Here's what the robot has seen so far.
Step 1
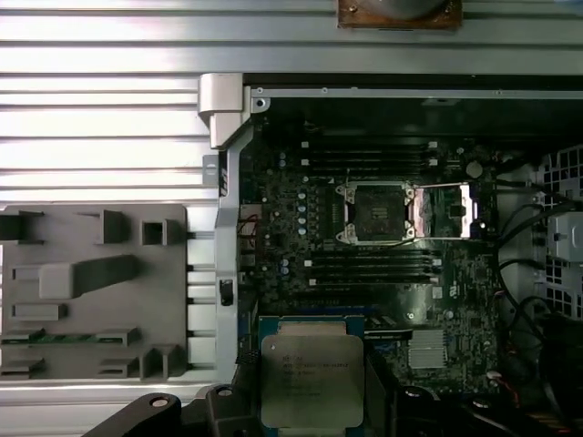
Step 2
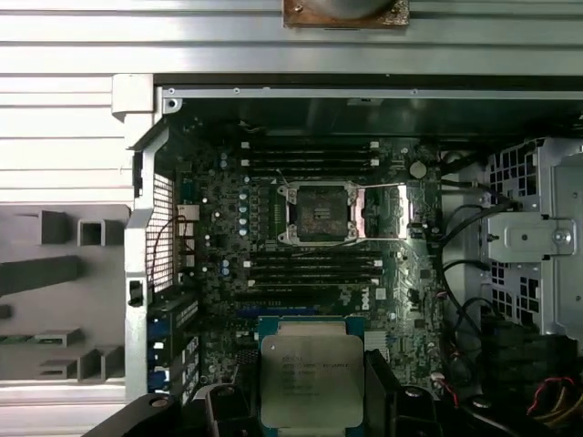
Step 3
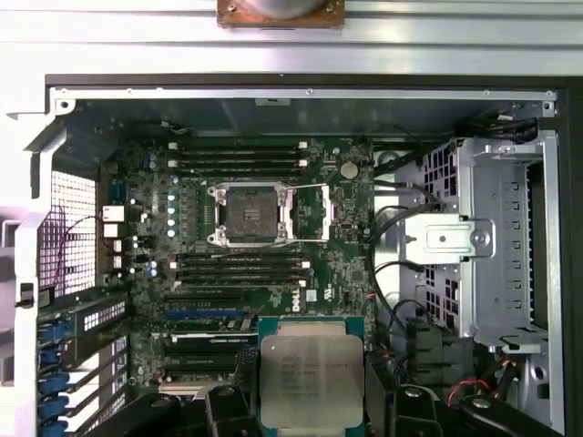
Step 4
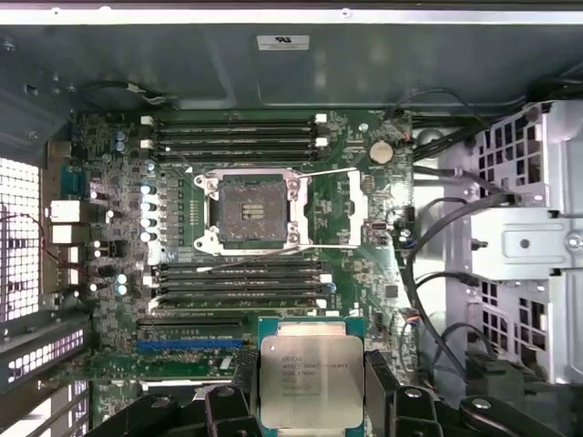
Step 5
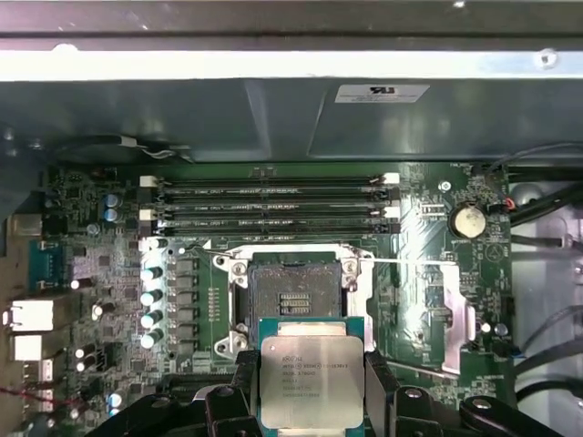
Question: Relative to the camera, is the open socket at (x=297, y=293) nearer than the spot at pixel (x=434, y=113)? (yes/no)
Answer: No.

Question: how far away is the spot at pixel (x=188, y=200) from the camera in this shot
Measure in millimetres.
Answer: In camera coordinates, the spot at pixel (x=188, y=200) has a depth of 230 millimeters.

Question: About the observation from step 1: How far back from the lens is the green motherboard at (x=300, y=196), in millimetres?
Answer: The depth of the green motherboard at (x=300, y=196) is 416 millimeters.

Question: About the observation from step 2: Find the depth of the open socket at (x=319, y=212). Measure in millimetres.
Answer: The range from the camera to the open socket at (x=319, y=212) is 422 millimeters.

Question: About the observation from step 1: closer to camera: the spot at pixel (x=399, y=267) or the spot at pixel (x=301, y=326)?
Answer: Between the spot at pixel (x=399, y=267) and the spot at pixel (x=301, y=326), the one more in the foreground is the spot at pixel (x=301, y=326).

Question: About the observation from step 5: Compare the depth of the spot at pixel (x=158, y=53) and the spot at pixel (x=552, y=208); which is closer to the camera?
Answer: Of the two, the spot at pixel (x=158, y=53) and the spot at pixel (x=552, y=208), the one nearest the camera is the spot at pixel (x=158, y=53).

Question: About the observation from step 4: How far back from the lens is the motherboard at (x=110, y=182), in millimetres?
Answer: The motherboard at (x=110, y=182) appears at a camera distance of 316 millimeters.

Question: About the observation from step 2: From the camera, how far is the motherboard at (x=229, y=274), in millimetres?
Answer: The image puts the motherboard at (x=229, y=274) at a depth of 419 millimeters.

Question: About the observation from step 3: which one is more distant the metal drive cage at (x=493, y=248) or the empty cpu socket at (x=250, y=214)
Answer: Measured from the camera, the farther of the metal drive cage at (x=493, y=248) and the empty cpu socket at (x=250, y=214) is the empty cpu socket.

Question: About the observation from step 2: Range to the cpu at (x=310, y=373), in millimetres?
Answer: The distance from the camera to the cpu at (x=310, y=373) is 149 millimeters.

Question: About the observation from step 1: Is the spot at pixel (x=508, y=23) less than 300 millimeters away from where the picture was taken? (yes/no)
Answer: No.

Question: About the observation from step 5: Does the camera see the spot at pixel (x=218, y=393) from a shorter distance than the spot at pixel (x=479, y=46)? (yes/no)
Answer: No.

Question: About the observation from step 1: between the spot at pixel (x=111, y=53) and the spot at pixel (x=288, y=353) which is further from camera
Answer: Checking the spot at pixel (x=111, y=53) against the spot at pixel (x=288, y=353), the farther from the camera turns out to be the spot at pixel (x=111, y=53).

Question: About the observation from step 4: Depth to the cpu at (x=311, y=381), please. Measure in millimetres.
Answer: The distance between the lens and the cpu at (x=311, y=381) is 148 millimeters.

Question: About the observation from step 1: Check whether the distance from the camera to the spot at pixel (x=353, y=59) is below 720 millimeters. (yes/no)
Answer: Yes.

